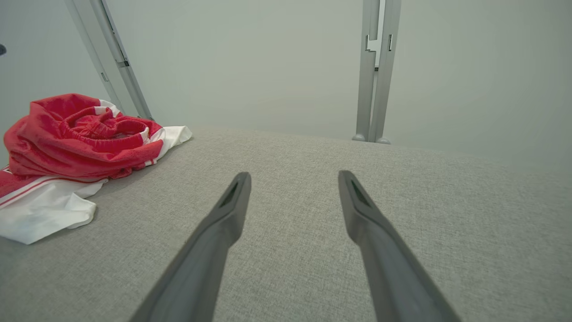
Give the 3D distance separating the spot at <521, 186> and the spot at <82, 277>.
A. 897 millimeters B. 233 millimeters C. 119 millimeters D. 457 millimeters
D

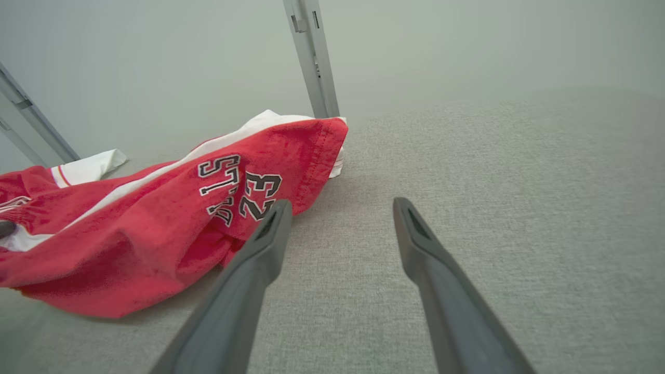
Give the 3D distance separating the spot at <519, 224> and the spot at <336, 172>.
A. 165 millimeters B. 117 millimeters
A

